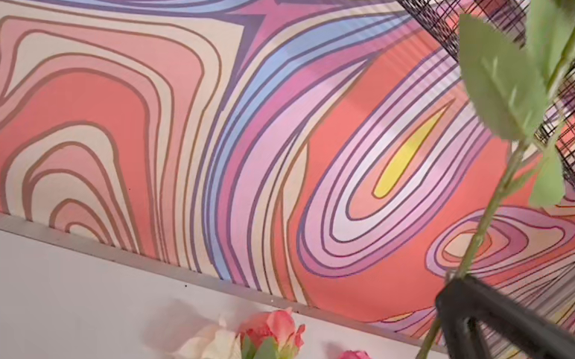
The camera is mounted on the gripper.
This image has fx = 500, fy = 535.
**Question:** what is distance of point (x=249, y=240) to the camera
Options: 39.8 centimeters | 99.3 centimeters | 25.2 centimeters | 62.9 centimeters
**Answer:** 62.9 centimeters

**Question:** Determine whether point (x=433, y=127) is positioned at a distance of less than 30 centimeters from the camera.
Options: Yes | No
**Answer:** No

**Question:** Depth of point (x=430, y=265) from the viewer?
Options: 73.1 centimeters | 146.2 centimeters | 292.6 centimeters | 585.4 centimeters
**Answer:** 73.1 centimeters

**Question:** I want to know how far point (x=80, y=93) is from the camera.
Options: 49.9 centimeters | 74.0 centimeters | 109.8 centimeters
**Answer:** 49.9 centimeters

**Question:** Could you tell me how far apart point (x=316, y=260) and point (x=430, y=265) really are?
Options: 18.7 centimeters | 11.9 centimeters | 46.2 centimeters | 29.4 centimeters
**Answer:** 18.7 centimeters

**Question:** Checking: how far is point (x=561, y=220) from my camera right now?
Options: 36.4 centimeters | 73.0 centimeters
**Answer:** 73.0 centimeters

